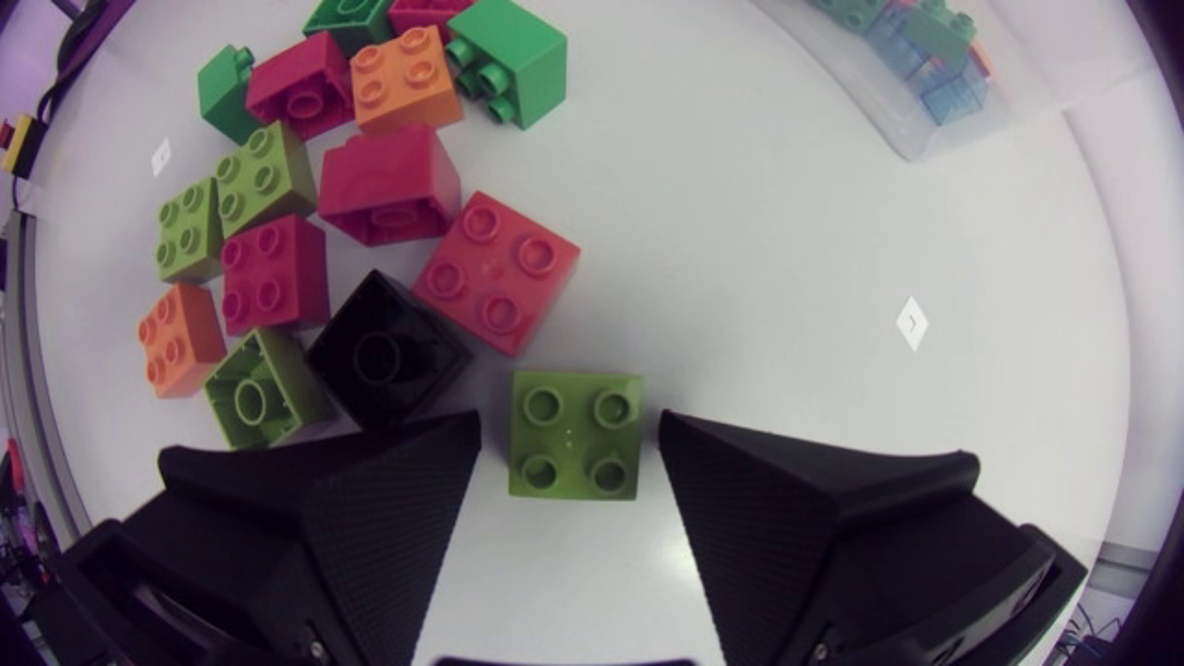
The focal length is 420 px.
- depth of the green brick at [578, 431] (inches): 3.8
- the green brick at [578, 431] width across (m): 0.031
